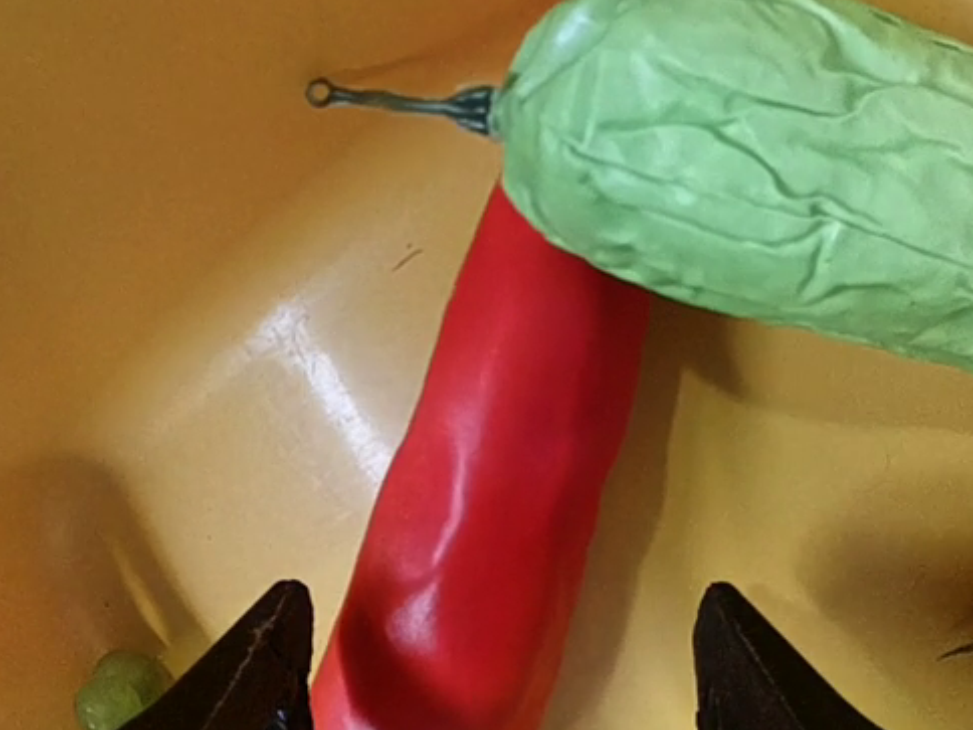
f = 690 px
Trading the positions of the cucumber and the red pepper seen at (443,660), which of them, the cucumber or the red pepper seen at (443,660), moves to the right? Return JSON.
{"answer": "the red pepper"}

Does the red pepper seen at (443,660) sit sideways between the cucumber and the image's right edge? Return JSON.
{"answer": "no"}

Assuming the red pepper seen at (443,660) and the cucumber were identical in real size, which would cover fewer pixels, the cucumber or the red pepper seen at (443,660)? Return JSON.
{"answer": "the red pepper"}

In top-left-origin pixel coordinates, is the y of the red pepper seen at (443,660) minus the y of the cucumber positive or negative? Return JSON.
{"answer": "positive"}

